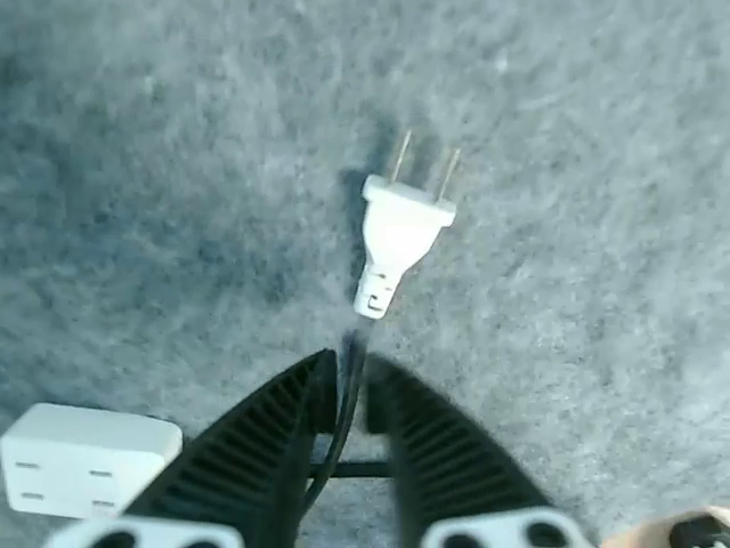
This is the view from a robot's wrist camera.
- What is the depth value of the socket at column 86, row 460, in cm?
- 15 centimeters from the camera.
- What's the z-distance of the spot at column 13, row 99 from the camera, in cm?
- 13 centimeters.
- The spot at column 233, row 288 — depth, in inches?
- Maybe 6 inches.
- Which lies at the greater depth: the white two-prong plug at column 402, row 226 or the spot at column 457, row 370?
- The spot at column 457, row 370, by depth.
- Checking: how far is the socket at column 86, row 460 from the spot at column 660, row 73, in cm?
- Best guess: 19 centimeters.
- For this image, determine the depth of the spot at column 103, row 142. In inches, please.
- That's 5 inches.
